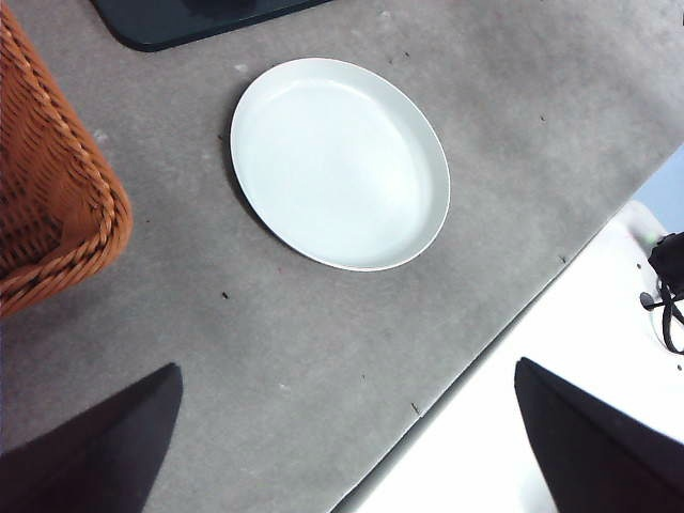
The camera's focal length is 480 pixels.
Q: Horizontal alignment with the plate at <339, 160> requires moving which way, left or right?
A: Left, no doubt.
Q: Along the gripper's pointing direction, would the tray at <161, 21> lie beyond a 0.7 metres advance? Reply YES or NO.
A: NO
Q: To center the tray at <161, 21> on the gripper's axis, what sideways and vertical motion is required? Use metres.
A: To line the gripper up with the tray at <161, 21> in its own frame, it should move 0.145 metres to the left and 0.109 metres up.
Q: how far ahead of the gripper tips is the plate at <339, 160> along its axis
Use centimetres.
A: About 29.7 centimetres along the axis.
